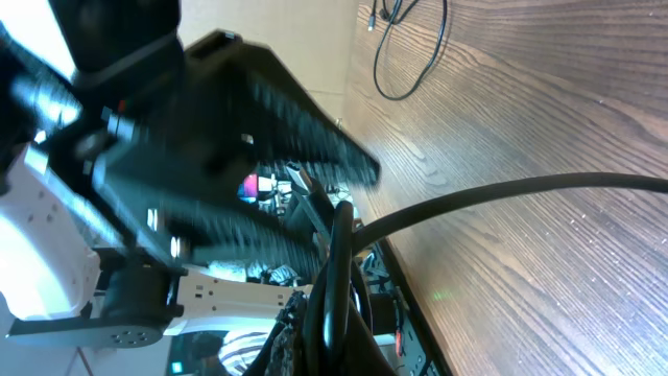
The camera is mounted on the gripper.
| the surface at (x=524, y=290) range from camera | 13 in. |
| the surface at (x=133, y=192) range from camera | 4 in. |
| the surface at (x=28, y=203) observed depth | 9 in. |
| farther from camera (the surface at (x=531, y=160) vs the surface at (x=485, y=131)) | The surface at (x=485, y=131). |
